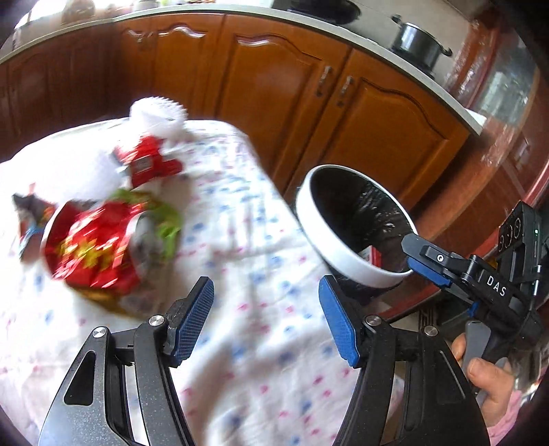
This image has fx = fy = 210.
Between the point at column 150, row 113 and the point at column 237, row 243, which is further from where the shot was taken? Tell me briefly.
It's the point at column 150, row 113.
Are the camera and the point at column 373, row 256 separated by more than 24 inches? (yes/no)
no
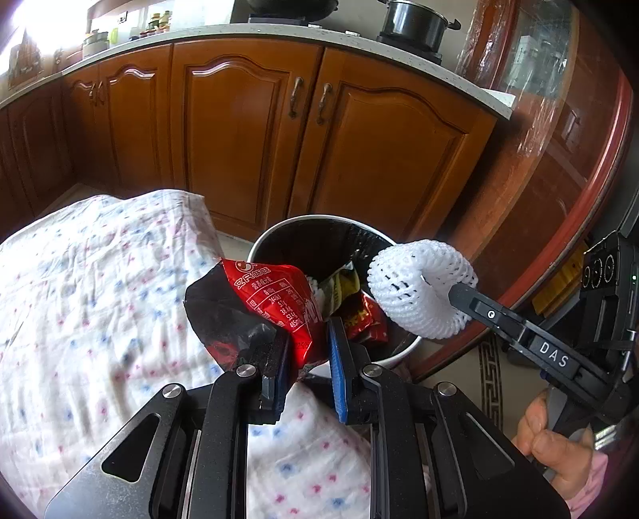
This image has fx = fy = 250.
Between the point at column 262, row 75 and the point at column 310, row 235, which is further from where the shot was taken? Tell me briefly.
It's the point at column 262, row 75.
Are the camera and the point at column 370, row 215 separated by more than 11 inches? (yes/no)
yes
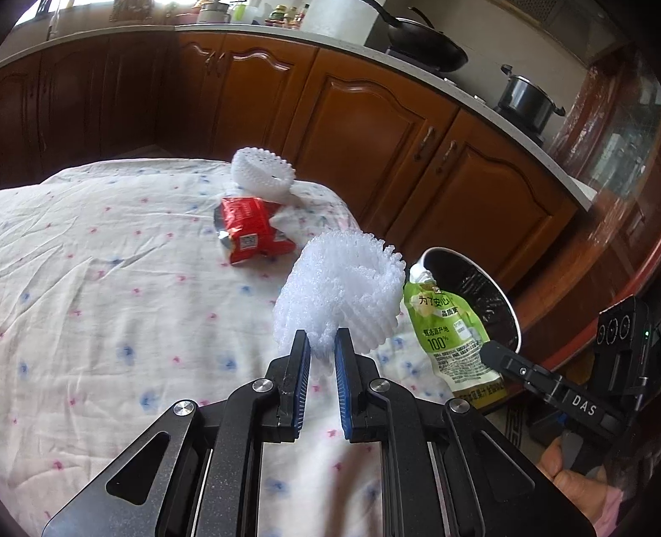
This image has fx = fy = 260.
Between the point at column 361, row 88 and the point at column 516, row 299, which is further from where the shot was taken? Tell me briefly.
It's the point at column 516, row 299.
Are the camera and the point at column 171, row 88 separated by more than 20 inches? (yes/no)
yes
